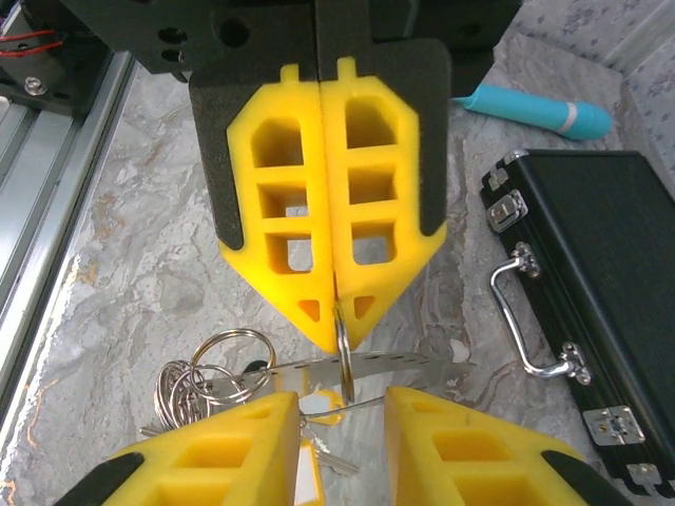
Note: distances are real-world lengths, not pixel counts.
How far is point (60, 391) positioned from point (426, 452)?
246 mm

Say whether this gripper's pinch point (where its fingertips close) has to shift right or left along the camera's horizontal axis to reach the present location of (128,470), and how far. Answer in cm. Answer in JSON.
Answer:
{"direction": "left", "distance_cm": 3.2}

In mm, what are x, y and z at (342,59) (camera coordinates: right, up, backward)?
(1, 38, -80)

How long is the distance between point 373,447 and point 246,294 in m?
0.137

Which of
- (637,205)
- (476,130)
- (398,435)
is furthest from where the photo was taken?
(476,130)

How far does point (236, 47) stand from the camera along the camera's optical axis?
0.277 ft

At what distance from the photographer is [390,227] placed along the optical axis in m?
0.094

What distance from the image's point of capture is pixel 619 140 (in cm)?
59.5

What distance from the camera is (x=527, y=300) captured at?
0.385 meters

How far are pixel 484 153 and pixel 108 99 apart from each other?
0.379m

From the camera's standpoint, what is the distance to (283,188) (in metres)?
0.090

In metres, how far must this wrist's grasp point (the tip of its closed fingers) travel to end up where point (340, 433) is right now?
0.200

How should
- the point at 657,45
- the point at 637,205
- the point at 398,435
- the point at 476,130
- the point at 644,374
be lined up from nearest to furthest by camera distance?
the point at 398,435
the point at 644,374
the point at 637,205
the point at 476,130
the point at 657,45

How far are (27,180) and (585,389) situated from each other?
1.471 ft

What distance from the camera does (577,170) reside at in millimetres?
399

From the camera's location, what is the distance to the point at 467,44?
11.4 centimetres

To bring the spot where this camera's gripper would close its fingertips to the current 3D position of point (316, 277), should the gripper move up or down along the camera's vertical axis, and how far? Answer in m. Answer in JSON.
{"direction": "up", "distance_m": 0.030}

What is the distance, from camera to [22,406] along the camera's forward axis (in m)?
0.224

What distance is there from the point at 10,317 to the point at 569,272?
0.398 meters

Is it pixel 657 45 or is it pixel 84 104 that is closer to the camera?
pixel 84 104

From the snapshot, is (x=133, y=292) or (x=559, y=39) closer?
(x=133, y=292)

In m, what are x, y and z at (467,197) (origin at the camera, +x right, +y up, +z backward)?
(0.133, 0.057, -0.424)

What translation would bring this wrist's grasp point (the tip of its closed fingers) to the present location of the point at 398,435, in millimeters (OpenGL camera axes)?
(10, 2, 18)

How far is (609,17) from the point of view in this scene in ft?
2.190

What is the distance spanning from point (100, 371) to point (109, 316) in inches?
1.34

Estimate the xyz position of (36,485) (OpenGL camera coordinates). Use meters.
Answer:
(-0.156, -0.120, -0.211)
